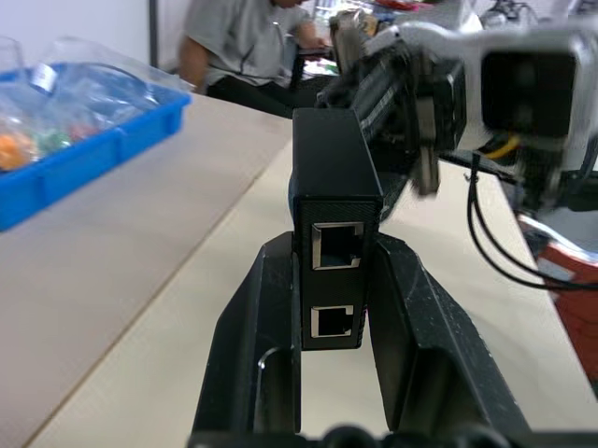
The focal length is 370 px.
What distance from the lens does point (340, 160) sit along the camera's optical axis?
89 millimetres

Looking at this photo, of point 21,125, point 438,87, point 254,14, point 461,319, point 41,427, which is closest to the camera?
point 461,319

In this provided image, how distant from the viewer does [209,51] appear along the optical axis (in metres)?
1.22

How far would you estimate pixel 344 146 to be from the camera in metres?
0.09

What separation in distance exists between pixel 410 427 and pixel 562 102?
144 mm

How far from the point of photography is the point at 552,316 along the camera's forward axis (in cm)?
39.2

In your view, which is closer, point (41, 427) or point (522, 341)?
point (41, 427)

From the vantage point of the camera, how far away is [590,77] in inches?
5.38

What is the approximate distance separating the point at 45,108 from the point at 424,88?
1.604ft

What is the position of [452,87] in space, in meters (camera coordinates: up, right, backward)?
(0.057, 0.064, -0.150)

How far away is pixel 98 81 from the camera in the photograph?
54.7 centimetres

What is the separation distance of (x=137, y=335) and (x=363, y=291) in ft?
0.85

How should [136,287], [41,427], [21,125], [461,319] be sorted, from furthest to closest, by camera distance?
[21,125]
[136,287]
[41,427]
[461,319]

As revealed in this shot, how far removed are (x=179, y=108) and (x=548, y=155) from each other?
0.54m

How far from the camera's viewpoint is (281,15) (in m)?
1.33

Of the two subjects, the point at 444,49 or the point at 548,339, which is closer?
the point at 444,49

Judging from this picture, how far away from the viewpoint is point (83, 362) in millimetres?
267

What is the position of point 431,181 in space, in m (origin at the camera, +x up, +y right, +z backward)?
(0.021, 0.063, -0.174)

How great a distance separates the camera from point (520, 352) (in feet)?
1.14

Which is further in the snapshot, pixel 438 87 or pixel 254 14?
pixel 254 14

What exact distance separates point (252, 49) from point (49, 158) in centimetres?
107.6

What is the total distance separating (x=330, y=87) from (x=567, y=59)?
92 millimetres

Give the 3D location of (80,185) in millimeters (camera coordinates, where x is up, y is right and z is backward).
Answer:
(47, -258, -435)
